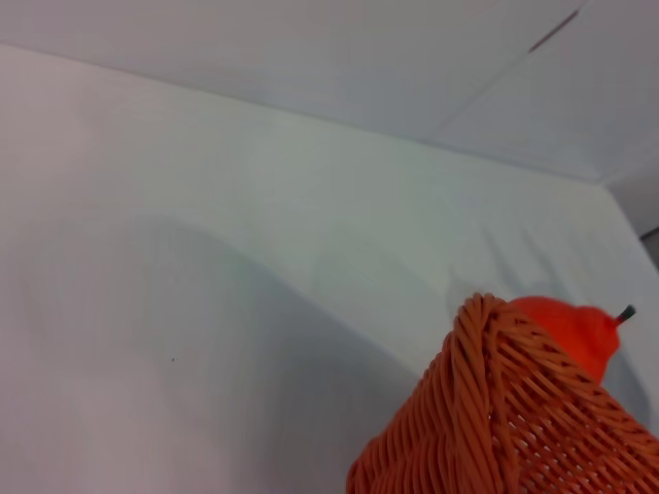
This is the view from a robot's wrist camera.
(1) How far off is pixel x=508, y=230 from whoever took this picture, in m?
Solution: 0.572m
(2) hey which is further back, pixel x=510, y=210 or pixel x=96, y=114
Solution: Pixel x=510, y=210
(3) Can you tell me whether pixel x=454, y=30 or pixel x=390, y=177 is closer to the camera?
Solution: Pixel x=454, y=30
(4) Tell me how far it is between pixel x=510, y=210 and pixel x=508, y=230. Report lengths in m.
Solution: 0.031m
